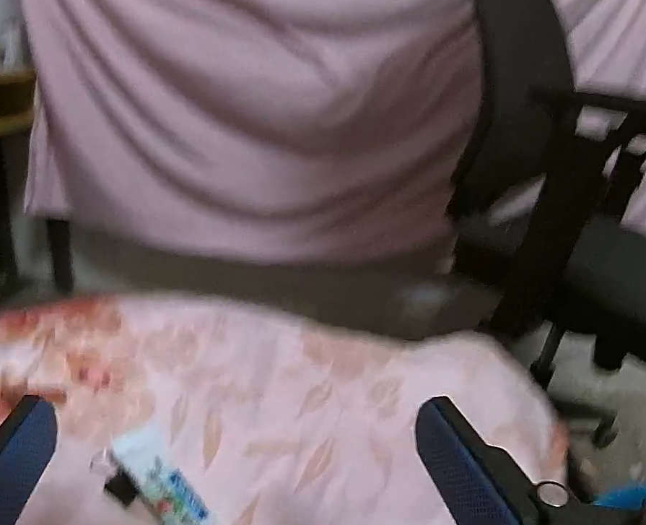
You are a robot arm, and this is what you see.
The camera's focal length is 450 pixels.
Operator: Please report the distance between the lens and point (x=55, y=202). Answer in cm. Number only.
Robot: 106.5
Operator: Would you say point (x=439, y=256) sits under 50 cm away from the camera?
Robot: no
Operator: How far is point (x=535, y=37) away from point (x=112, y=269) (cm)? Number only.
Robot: 123.2
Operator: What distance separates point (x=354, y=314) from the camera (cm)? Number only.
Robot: 112.4
